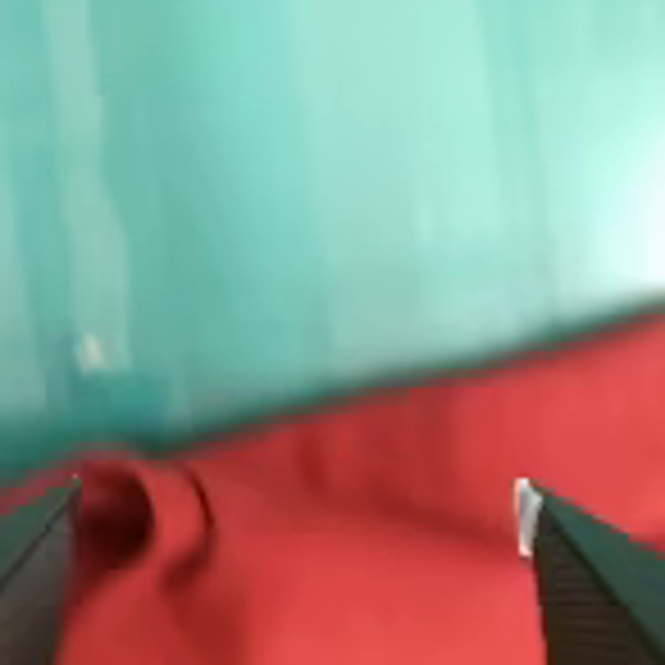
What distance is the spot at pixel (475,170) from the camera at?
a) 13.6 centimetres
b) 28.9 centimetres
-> b) 28.9 centimetres
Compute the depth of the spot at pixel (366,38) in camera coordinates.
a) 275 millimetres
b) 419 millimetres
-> a) 275 millimetres
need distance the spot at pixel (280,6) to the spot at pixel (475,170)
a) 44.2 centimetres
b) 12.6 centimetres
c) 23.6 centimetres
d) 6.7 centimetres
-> d) 6.7 centimetres
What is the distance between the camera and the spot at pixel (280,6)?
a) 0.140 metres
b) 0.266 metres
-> b) 0.266 metres
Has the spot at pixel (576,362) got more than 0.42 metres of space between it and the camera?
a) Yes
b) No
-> b) No
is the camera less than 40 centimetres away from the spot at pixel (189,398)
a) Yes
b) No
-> a) Yes
